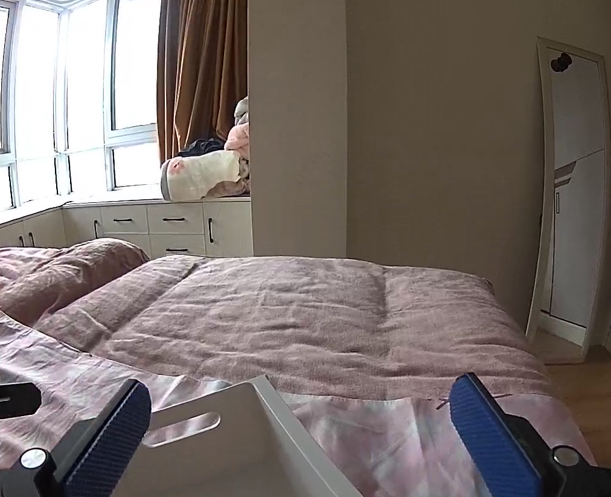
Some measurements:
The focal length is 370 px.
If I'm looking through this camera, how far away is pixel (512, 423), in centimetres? Around 7.6cm.
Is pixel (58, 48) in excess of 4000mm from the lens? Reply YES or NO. NO.
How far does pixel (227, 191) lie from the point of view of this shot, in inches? Around 71.5in.
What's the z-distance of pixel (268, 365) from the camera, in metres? Around 0.512m.
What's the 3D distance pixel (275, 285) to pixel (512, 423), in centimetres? Around 71.3cm.
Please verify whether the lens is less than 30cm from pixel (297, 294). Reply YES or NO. NO.
